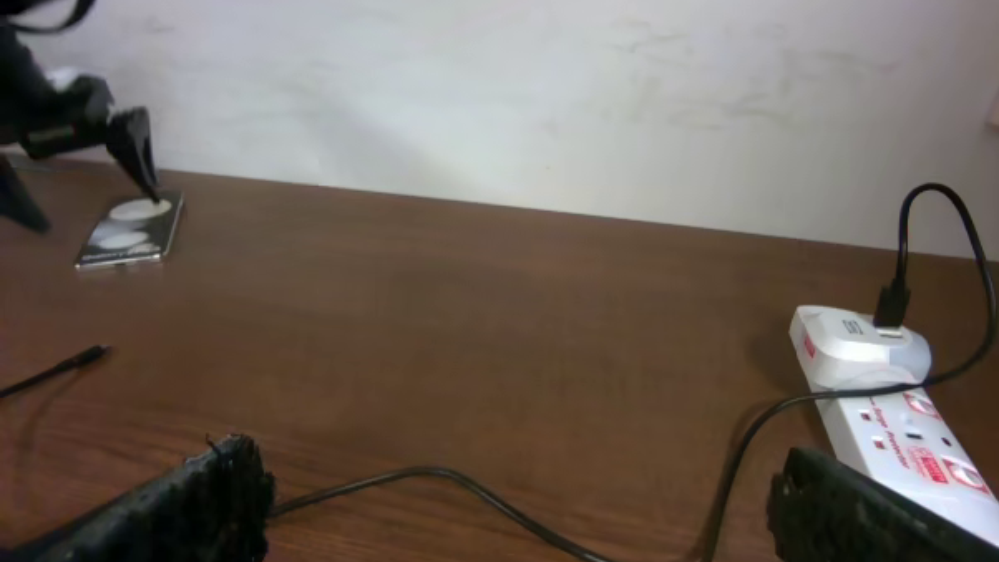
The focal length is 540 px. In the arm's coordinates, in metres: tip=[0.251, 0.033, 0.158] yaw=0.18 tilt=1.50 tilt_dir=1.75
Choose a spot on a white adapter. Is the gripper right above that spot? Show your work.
White adapter: pixel (893, 440)
Spot straight below the gripper: below the picture
Offset right in the picture ≈ 0.211 m
Offset up in the picture ≈ 0.152 m
Picture right, in the arm's axes = (cos(yaw), sin(yaw)) = (cos(0.18), sin(0.18)) = (0.984, 0.179)
Picture up, in the arm's axes = (-sin(yaw), cos(yaw)) = (-0.179, 0.984)
Move = offset right × picture right + offset up × picture up = 0.211 × (0.984, 0.179) + 0.152 × (-0.179, 0.984) = (0.180, 0.187) m
Goal = tip + move = (0.251, 0.033) + (0.180, 0.187) = (0.431, 0.220) m
Distance to move = √(0.180² + 0.187²) = 0.260 m
Lined up (within 0.02 m)? 0.260 ≥ 0.02, so no
